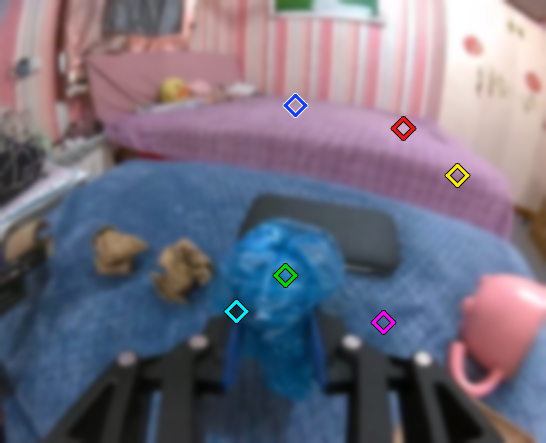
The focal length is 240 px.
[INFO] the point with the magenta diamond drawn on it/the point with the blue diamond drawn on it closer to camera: The point with the magenta diamond drawn on it.
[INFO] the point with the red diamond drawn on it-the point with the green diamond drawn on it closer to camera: The point with the green diamond drawn on it.
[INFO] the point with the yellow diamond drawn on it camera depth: 0.64 m.
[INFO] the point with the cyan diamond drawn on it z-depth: 0.09 m.
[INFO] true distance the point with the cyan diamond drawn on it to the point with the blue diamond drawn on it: 1.68 m.
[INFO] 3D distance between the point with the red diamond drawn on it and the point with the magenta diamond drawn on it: 1.23 m.
